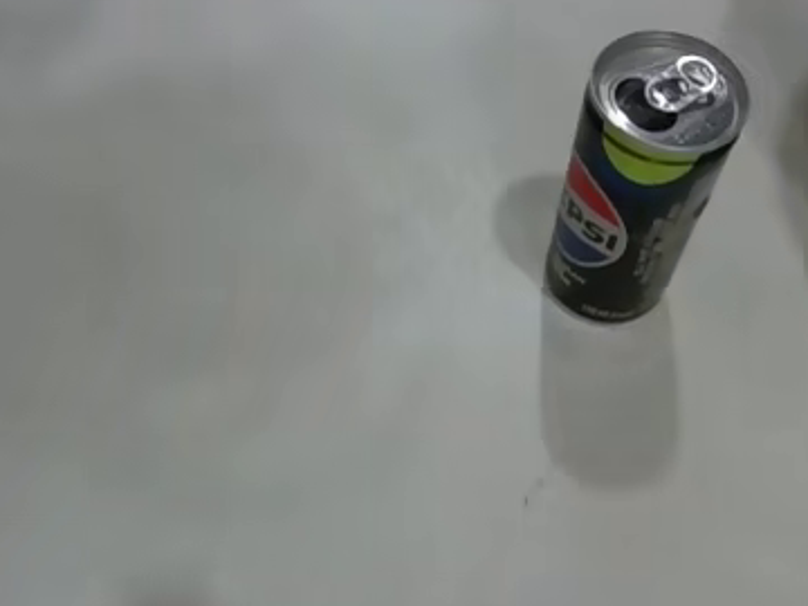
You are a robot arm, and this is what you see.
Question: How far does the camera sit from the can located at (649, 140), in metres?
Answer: Approximately 0.268 metres.

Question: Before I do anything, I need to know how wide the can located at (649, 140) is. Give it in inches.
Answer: Approximately 1.9 inches.

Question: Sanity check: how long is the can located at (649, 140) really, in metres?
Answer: Approximately 0.107 metres.

